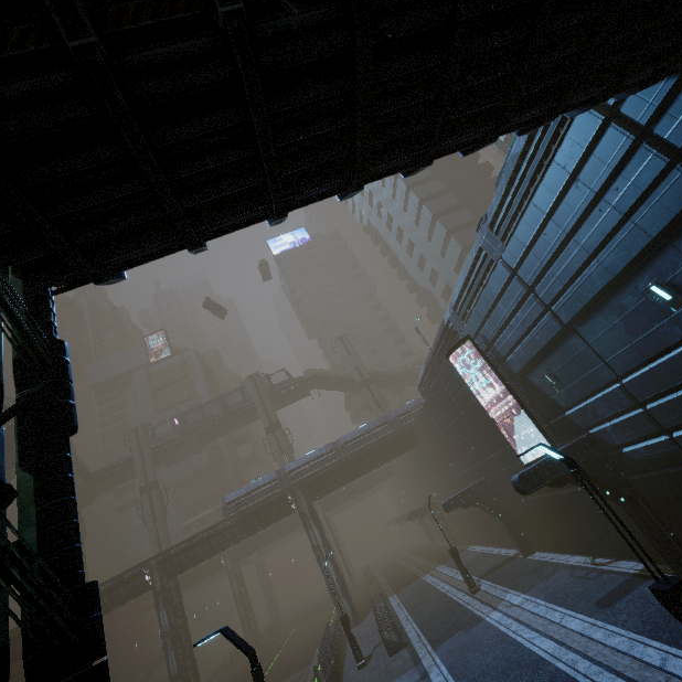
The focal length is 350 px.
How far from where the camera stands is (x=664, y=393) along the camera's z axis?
10.2 metres

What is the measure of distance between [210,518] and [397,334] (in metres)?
44.9

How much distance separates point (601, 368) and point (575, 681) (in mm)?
9134

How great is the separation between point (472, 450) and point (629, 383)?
15.3 metres

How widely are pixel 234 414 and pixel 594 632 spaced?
45396mm

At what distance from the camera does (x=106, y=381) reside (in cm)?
6953

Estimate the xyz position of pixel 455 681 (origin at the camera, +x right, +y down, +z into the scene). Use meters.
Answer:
(4.25, 12.63, 13.20)

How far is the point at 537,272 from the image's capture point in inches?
495

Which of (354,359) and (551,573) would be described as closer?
(551,573)

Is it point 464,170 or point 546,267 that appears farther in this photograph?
point 464,170

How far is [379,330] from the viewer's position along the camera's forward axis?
70.6 metres

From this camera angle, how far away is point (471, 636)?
629 inches

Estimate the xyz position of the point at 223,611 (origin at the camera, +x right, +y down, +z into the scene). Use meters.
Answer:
(-23.37, 53.96, 71.07)

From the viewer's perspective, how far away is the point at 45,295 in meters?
5.11

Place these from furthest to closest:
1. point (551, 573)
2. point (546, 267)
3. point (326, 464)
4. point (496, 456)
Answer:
point (326, 464)
point (496, 456)
point (551, 573)
point (546, 267)

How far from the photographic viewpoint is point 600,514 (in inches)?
600

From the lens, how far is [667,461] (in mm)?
10990

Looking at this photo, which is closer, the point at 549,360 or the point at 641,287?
the point at 641,287

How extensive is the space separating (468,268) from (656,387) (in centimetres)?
893

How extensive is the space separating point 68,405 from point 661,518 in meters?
17.1

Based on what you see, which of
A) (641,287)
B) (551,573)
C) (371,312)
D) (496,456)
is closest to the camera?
(641,287)

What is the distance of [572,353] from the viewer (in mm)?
12977

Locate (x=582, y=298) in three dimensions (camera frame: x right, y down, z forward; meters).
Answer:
(7.81, -1.38, 11.35)
